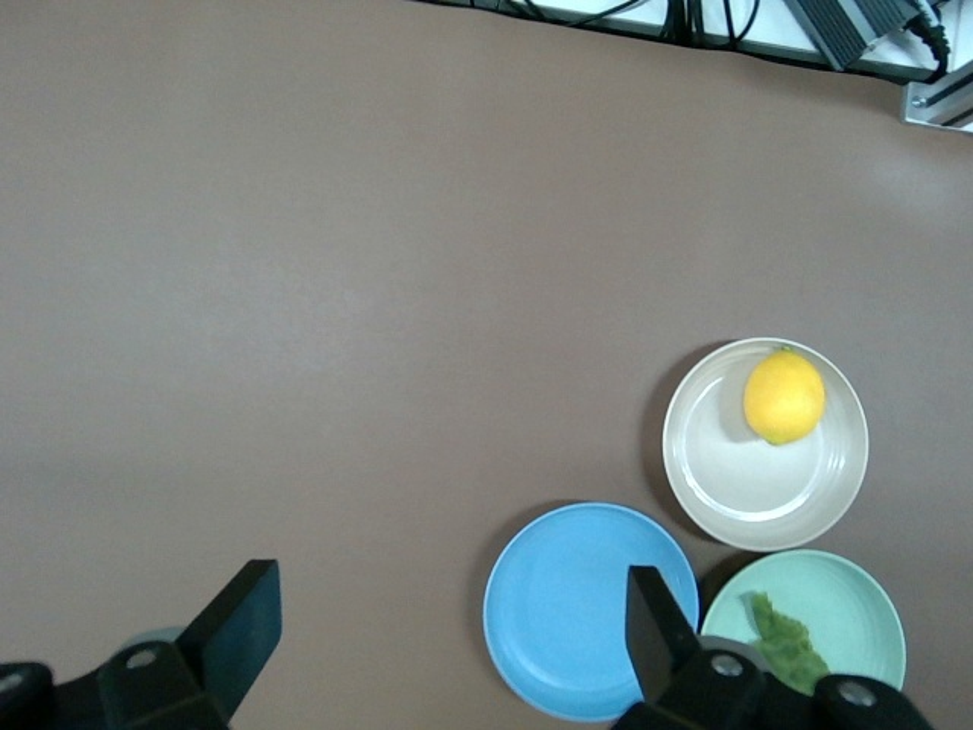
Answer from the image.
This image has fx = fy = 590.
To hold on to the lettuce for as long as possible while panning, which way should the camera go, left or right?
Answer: Right
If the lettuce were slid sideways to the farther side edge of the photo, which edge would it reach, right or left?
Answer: Left
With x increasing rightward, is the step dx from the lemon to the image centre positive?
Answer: No
